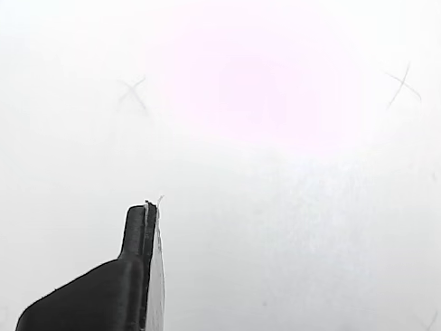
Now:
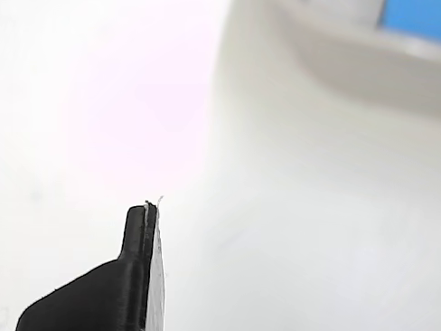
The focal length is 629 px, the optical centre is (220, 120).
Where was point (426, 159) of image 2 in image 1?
out of view
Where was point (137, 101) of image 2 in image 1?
out of view
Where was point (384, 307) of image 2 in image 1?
out of view
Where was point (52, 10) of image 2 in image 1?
out of view
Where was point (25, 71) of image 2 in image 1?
out of view
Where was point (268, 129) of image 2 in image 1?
out of view
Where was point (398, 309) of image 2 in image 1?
out of view
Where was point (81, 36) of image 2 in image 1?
out of view
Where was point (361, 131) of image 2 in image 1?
out of view
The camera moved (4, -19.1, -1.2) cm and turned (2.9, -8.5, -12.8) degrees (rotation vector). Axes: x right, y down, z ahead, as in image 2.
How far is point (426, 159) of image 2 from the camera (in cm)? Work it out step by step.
Match in image 1: out of view, so can't triangulate
Estimated depth ≈ 30.2 cm
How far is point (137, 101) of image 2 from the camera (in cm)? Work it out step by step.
Match in image 1: out of view, so can't triangulate
Estimated depth ≈ 32.1 cm
